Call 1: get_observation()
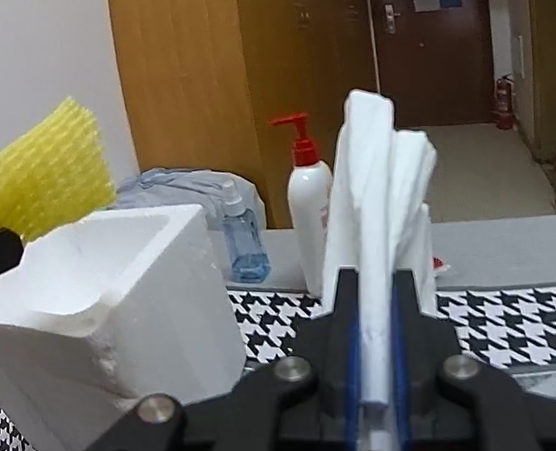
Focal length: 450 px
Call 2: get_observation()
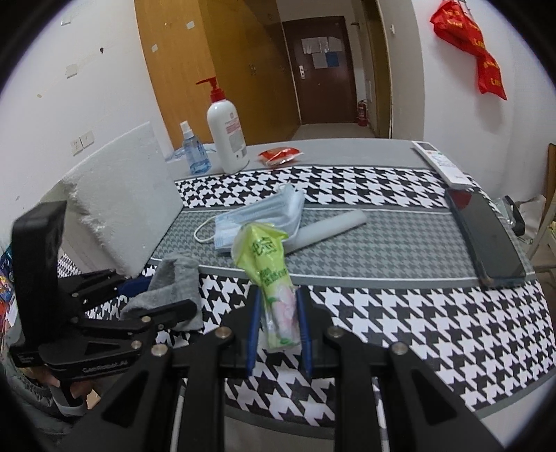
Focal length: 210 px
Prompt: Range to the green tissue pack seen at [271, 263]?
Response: 0.116m

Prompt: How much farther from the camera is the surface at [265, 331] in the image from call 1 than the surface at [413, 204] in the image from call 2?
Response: 0.222m

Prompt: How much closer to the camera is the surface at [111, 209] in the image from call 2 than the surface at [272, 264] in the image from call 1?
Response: 0.394m

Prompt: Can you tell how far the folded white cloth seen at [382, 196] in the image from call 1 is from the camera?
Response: 0.121m

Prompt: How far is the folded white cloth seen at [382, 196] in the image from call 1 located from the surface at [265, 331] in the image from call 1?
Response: 0.360m

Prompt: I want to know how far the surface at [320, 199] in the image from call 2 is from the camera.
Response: 0.279m

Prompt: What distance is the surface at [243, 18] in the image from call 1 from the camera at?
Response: 1.435m

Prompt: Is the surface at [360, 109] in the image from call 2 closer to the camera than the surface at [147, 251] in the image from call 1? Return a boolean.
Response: False

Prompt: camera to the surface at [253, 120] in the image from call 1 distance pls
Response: 1.559m

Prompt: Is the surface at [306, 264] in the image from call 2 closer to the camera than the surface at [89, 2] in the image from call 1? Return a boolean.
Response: True

